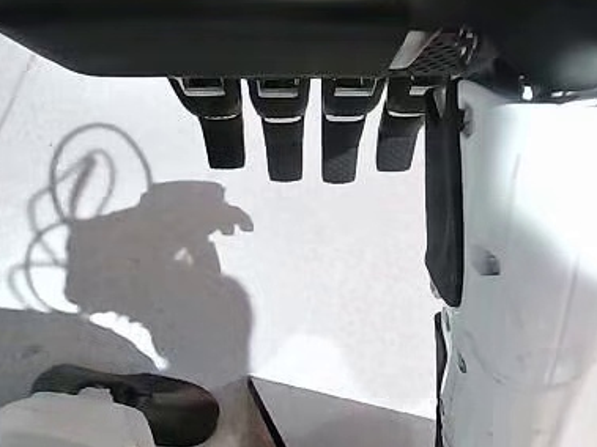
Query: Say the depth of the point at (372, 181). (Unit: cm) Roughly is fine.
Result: 63 centimeters.
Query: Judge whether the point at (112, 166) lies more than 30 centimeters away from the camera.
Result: Yes.
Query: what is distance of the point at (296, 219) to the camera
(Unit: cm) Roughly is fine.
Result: 60 centimeters.
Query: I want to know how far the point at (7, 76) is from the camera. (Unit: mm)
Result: 534 millimeters.
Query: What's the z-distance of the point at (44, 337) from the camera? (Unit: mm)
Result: 517 millimeters.
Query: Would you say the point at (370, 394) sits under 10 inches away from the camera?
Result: No.
